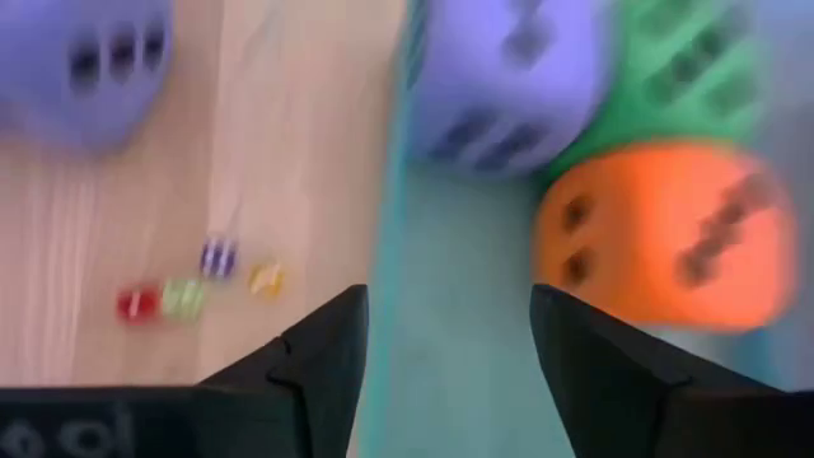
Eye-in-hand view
Say whether the arm needs to shift left or right to align with the green die at (185, 291).
left
Teleop check: in the wrist view, should I jog up or down to line up with the purple die at (510, 59), and how far in cm? Roughly is fine.
up by 6 centimetres
How far ahead of the fingertips is the orange die at (665, 229), measured along the gripper's pointing direction in cm? Roughly is fine.
~5 centimetres
How far laterally do the gripper fingers have to travel to be aligned with the purple die at (510, 59) in cm? Roughly is fine.
right by 3 centimetres
How far ahead, along the approach direction, is the purple die at (510, 59) from the gripper fingers in cm? Roughly is fine.
~7 centimetres
Give me the in-plane correction for aiming the gripper at the orange die at (665, 229). I need it in cm. Roughly is fine.
right by 9 centimetres, up by 0 centimetres
